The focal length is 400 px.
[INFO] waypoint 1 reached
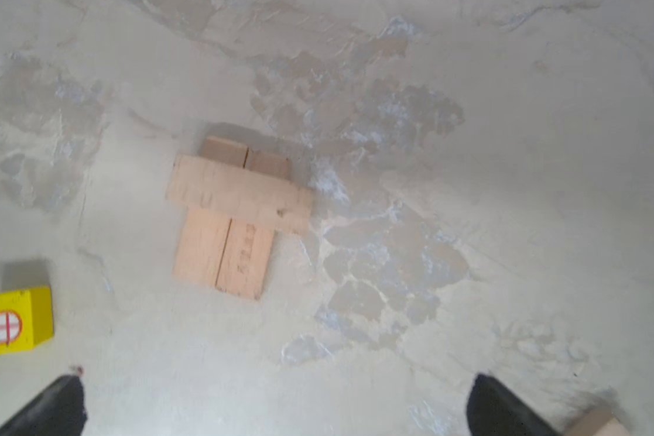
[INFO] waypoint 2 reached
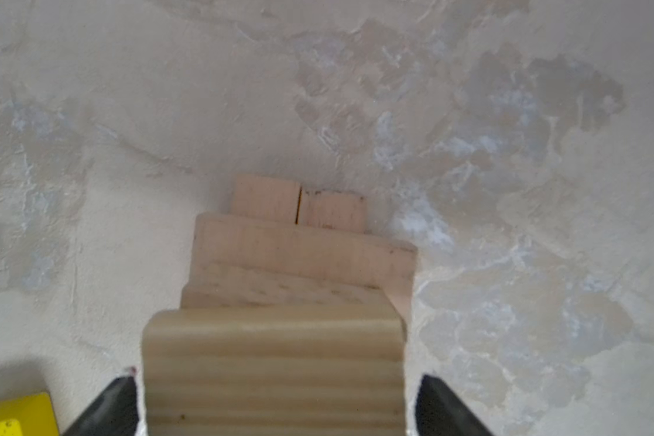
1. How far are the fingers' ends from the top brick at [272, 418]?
4 mm
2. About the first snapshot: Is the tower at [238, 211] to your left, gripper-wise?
yes
